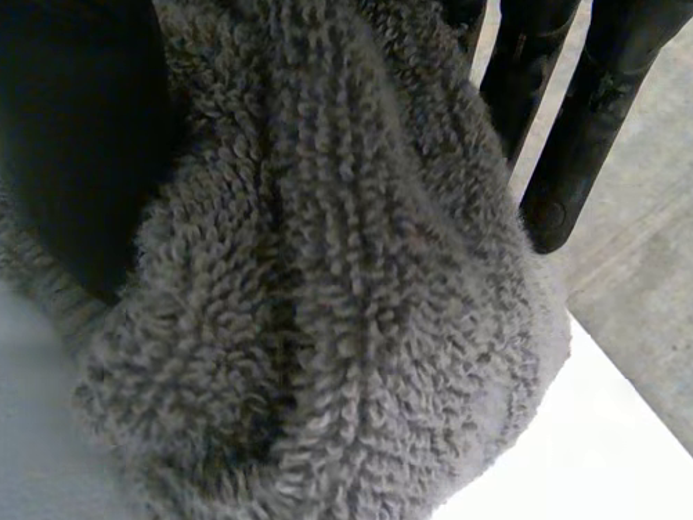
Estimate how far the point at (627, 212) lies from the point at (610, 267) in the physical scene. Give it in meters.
0.06

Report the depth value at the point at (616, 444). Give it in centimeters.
33

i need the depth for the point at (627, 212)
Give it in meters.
0.57

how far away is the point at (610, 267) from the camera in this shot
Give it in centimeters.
57

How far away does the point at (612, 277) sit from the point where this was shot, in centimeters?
57

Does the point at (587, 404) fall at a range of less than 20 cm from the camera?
No.

